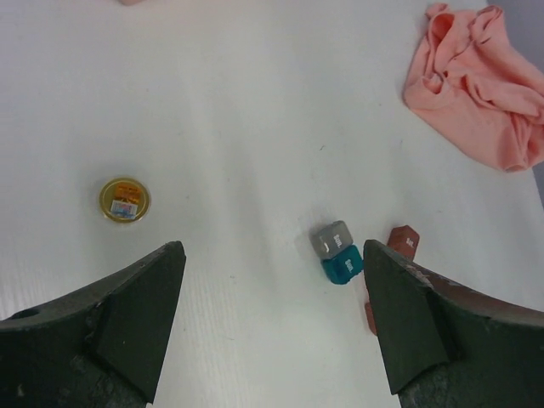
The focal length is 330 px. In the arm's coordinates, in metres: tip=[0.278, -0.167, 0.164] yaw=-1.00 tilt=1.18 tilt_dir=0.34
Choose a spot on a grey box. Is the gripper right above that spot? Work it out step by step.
Grey box: pixel (333, 238)
Going straight down, the gripper lands at: (184, 263)
Error right in the picture ≈ 0.141 m
Error up in the picture ≈ 0.027 m
Picture right, in the arm's axes = (cos(yaw), sin(yaw)) = (cos(-1.00), sin(-1.00)) = (0.540, -0.841)
Picture up, in the arm's axes = (-sin(yaw), cos(yaw)) = (0.841, 0.540)
Move = error right * picture right + error up * picture up = 0.141 * (0.540, -0.841) + 0.027 * (0.841, 0.540) = (0.099, -0.104) m
Goal = tip + move = (0.278, -0.167) + (0.099, -0.104) = (0.377, -0.271) m
Distance to move = sqrt(0.099^2 + (-0.104)^2) = 0.144 m
Lined up (within 0.02 m)? 0.144 >= 0.02, so no
